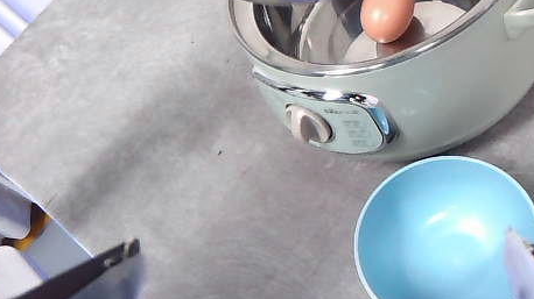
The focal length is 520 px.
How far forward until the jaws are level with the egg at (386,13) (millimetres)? 321 mm
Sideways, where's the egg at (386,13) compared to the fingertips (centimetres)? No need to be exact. right by 5 cm
